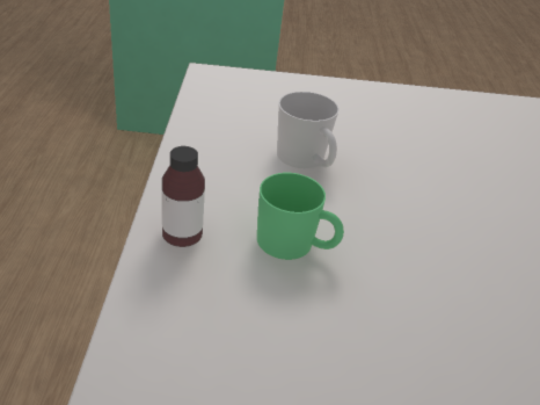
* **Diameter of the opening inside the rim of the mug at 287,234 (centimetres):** 6.9
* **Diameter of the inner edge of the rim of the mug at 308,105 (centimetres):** 7.7
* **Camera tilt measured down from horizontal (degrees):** 38
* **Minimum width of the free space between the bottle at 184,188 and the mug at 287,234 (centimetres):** 6.0
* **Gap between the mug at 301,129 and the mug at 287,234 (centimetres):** 9.6
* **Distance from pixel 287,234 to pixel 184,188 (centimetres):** 12.2
